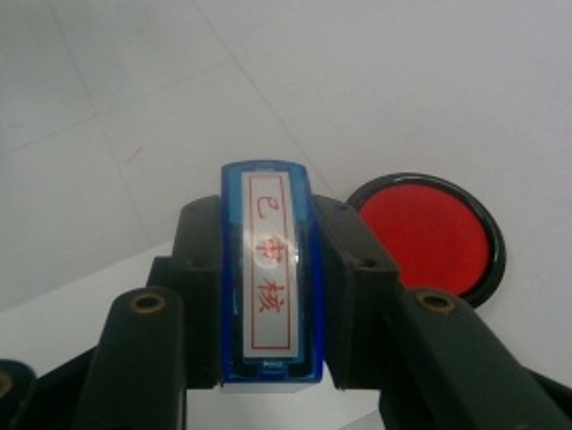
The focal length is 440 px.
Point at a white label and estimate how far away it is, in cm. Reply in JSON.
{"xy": [270, 303], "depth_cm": 8.6}
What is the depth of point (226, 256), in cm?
8.9
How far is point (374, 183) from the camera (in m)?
0.205
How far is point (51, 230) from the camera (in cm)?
22.7
